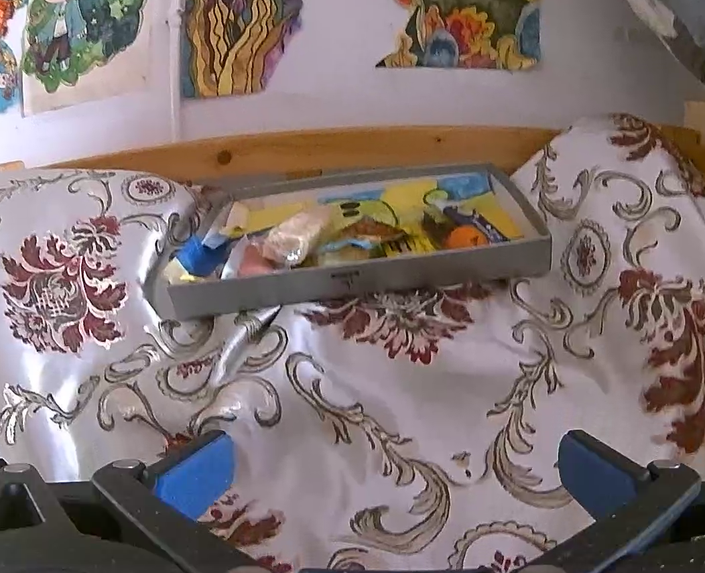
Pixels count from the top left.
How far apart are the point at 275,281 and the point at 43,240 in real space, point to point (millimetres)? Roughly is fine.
283

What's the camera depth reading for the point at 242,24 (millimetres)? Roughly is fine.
657

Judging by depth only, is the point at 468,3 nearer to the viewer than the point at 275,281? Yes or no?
no

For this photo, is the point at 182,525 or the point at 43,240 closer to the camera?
point at 182,525

